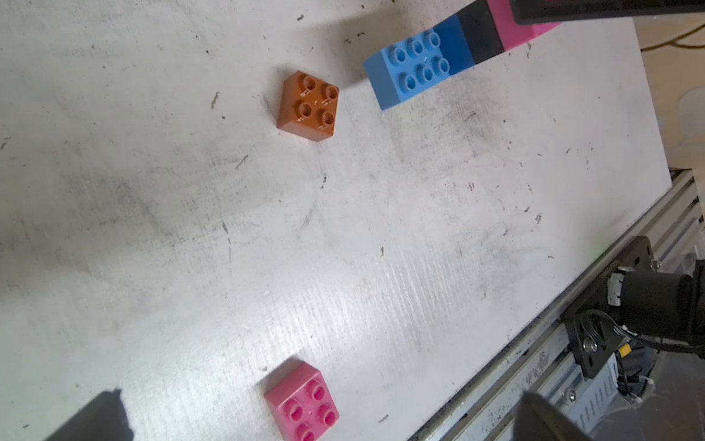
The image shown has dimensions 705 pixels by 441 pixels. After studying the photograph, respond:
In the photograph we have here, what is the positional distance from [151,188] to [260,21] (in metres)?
0.121

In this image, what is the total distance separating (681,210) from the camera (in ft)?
2.011

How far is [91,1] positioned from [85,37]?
0.74 inches

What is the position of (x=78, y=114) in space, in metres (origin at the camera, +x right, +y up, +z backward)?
(-0.138, 0.050, -0.182)

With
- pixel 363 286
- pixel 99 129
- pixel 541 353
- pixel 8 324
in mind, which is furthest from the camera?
pixel 541 353

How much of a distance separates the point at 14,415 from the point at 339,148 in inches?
8.57

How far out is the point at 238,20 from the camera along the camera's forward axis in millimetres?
231

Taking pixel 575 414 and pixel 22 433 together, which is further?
pixel 575 414

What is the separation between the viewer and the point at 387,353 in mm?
292

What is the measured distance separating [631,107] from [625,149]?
62 mm

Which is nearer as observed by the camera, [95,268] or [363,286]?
[95,268]

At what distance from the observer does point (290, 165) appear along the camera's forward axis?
25.0 cm

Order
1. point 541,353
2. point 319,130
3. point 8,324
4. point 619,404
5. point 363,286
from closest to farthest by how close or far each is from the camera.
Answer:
point 8,324 → point 319,130 → point 363,286 → point 541,353 → point 619,404

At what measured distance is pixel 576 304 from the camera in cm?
42.7

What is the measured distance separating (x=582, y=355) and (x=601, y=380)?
0.057 metres

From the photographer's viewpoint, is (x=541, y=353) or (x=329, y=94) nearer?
(x=329, y=94)

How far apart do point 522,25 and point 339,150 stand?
131mm

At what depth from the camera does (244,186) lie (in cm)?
23.2

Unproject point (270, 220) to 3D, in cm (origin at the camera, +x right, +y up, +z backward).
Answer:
(-5.2, 0.1, -24.1)

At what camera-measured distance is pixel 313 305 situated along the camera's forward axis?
0.258 metres

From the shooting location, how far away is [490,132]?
368 millimetres

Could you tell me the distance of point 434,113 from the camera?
1.073ft

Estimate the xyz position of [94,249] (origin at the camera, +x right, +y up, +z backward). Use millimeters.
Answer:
(-129, -13, -186)
